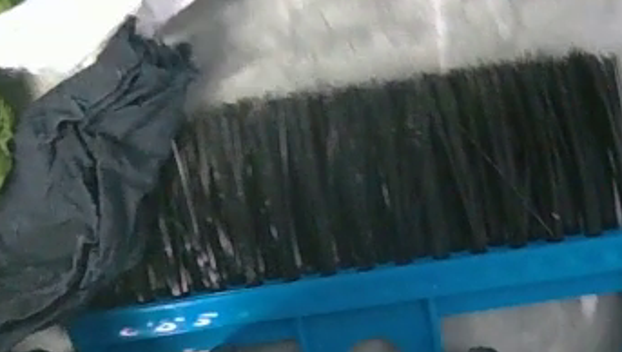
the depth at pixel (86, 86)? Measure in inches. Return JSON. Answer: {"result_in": 5.2}
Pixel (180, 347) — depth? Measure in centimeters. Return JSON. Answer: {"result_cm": 14.4}
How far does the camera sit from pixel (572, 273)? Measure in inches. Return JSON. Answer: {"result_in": 5.2}
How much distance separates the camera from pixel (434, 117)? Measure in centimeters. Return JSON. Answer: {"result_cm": 13.5}
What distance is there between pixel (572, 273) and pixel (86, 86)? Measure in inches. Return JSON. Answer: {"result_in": 3.4}
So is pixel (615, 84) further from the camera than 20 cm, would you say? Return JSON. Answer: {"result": false}
